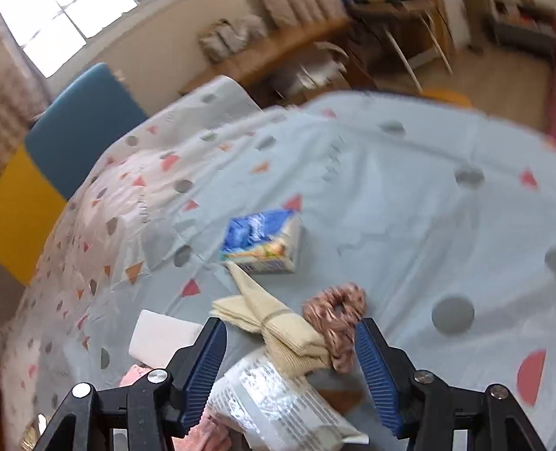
**Tell me the depth offset from the spot at (229, 135) to the spot at (460, 90). (in m)**
Measured from the camera, the spot at (460, 90) sits behind the spot at (229, 135) by 0.582 meters.

**Farther one, the spot at (340, 62) or the spot at (173, 236)?**
Measured from the camera, the farther of the spot at (340, 62) and the spot at (173, 236) is the spot at (340, 62).

**What's the camera's distance to the spot at (298, 141) in m?**
The camera depth at the spot at (298, 141) is 0.364 meters.

**How far into the scene is the pink-brown patterned scrunchie at (336, 317), counting from the camera in m?**
The pink-brown patterned scrunchie at (336, 317) appears at a camera distance of 0.162 meters.

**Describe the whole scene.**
Several small items are grouped on a grey cloth printed with dots and hearts, including a blue and white box, a tan soft item with pointed ends, a brown ruffled scrunchie, pale packets and something pink. Two dark gripper fingers reach in from the bottom of the view. Other furniture and objects are blurry in the background.

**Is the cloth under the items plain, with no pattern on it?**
No, the cloth has a printed pattern.

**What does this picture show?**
It shows a dark two-fingered gripper over a cluster of small items on a patterned cloth.

